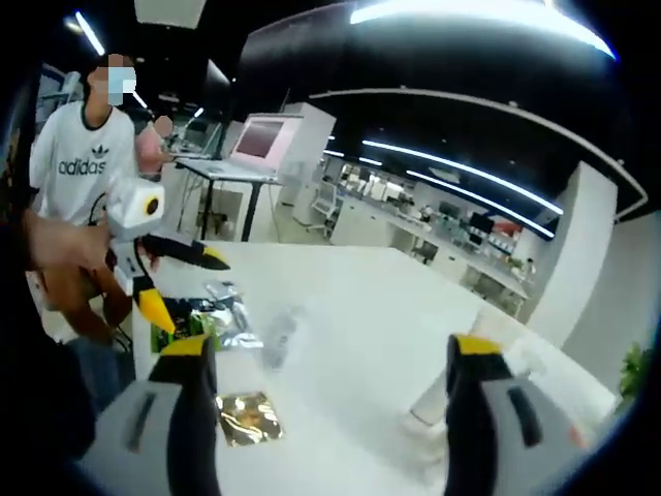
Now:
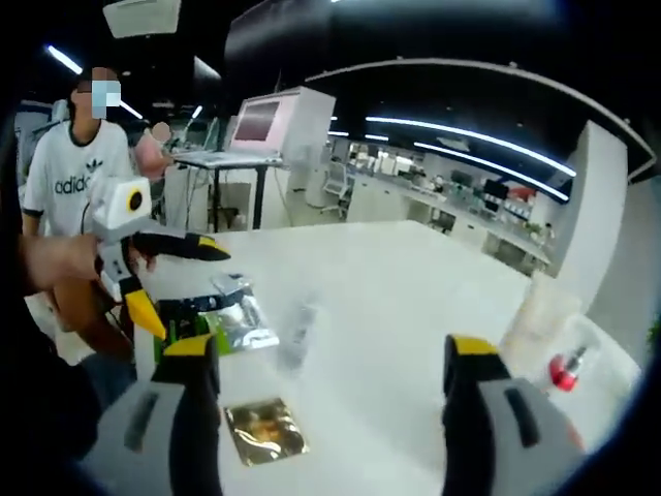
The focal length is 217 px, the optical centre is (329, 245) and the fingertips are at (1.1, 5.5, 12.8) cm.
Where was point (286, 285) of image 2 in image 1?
[273, 297]
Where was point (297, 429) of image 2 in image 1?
[276, 419]
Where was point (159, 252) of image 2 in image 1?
[164, 254]
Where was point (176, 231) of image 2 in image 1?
[182, 238]
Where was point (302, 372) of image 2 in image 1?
[282, 372]
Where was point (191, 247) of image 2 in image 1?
[195, 255]
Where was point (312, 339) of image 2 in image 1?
[292, 346]
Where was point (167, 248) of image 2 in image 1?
[173, 252]
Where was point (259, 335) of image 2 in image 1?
[246, 337]
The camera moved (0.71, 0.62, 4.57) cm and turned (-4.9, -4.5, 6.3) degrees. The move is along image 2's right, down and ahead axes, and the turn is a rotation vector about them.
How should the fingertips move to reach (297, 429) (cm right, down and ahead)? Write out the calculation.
In image 1: (276, 419)
Lens distortion: significant, but it mostly cancels in the depth
Corrected for the turn = (276, 419) rotated by (4.9, 4.5, -6.3) degrees = (313, 392)
Shift in y = 392 - 429 = -37 px
Pixels from centre = 392 - 245 = 147 px
Depth = (focal length * move down - pixels from centre * move ahead) / shift = (217 * 0.62 - 147 * 4.57) / (-37) = (134.54 - 671.79) / (-37) = -537.25 / (-37) = 14.5 cm
Right of the camera ~ -2.9 cm
Down from the camera ~ 17.1 cm
From the fingertips = (right, down, depth) - fingertips = (-2.9, 17.1, 14.5) - (1.1, 5.5, 12.8) = (-4.0, 11.6, 1.7) cm
Would closing now pinch that exact spot? no
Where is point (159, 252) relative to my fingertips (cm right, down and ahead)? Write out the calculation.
In image 1: (164, 254)
Lens distortion: too large to triangulate
Depth by eye ~ 21.8 cm
Right of the camera ~ -22.0 cm
Down from the camera ~ 1.0 cm
From the fingertips = (right, down, depth) - fingertips = (-22.0, 1.0, 21.8) - (1.1, 5.5, 12.8) = (-23.1, -4.5, 9.0) cm
Would closing now pinch that exact spot? no
